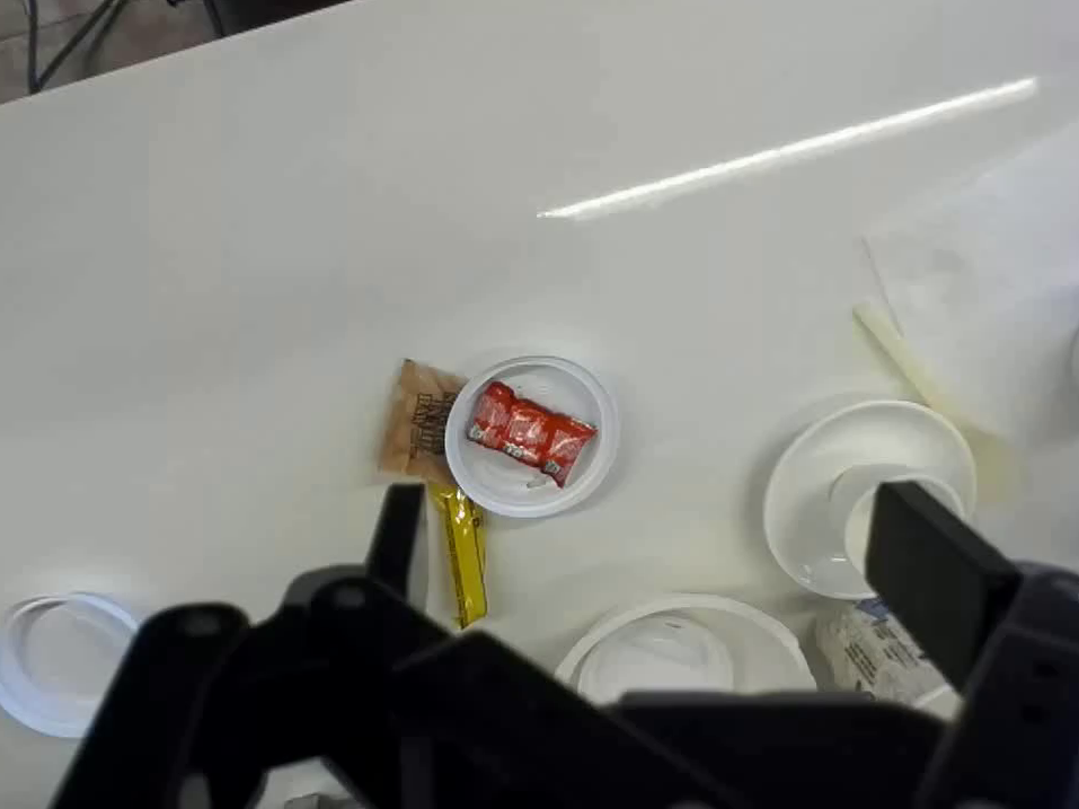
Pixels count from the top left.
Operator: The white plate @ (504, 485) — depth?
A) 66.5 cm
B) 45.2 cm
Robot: B
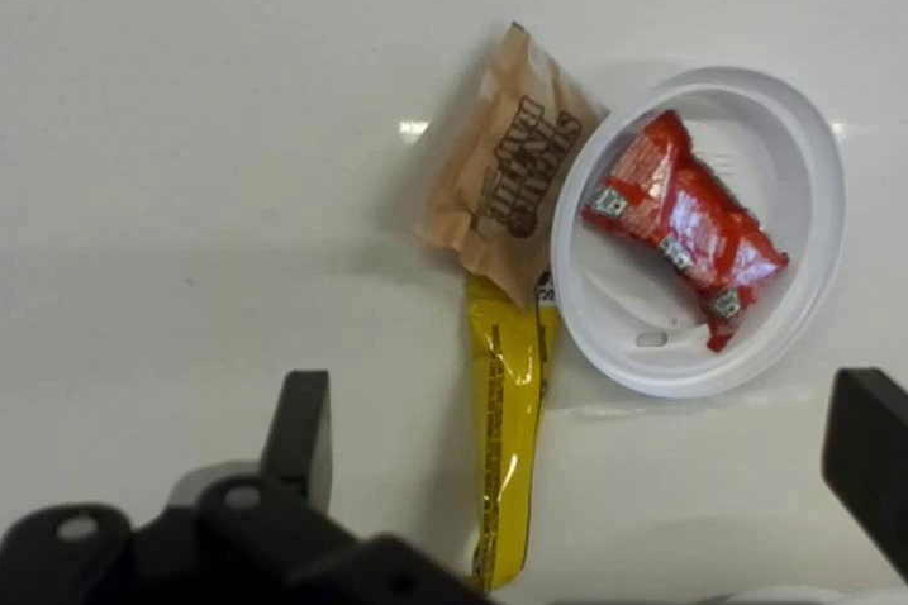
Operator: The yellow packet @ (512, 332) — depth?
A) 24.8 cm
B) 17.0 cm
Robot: A
